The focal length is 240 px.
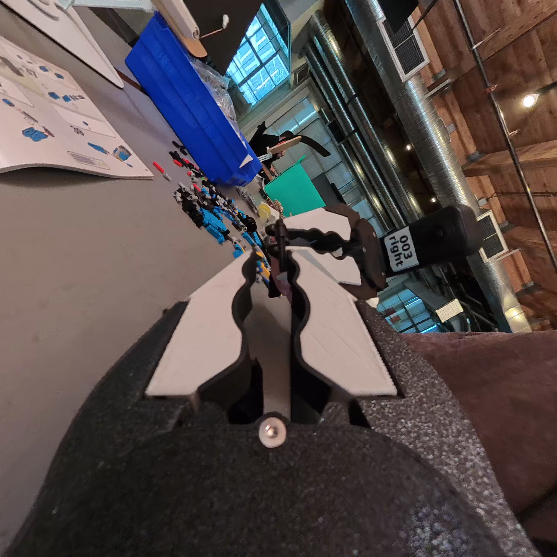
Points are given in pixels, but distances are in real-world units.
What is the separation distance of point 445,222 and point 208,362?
225 mm

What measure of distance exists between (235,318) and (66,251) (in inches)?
5.18

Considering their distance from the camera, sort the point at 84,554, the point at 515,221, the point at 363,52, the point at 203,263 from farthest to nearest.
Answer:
the point at 363,52, the point at 515,221, the point at 203,263, the point at 84,554

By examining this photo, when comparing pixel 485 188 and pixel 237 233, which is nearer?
pixel 237 233

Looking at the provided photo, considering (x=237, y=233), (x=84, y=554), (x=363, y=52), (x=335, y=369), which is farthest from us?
(x=363, y=52)

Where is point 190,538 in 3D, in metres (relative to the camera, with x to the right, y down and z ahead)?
(-0.014, 0.041, 0.039)

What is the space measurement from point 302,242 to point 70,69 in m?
0.331

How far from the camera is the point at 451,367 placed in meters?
0.339

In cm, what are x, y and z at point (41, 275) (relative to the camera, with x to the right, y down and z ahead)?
(-12.6, -0.2, 12.6)

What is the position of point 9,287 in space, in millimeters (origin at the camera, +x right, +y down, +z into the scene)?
(-126, 4, 112)

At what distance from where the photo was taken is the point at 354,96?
457.3cm

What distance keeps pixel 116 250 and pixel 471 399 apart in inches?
16.07

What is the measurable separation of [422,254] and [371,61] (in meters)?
5.437

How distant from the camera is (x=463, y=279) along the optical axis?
5040 millimetres

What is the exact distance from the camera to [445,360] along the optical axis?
35.3 cm

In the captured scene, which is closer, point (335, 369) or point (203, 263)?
point (335, 369)

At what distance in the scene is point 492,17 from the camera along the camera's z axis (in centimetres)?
240.7

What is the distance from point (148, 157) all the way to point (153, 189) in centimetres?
7.0

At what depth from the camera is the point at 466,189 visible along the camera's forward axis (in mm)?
3330

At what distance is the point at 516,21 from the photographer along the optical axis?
203.3 cm

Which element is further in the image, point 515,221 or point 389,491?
point 515,221

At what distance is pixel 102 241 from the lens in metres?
0.174

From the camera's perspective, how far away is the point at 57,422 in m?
0.102
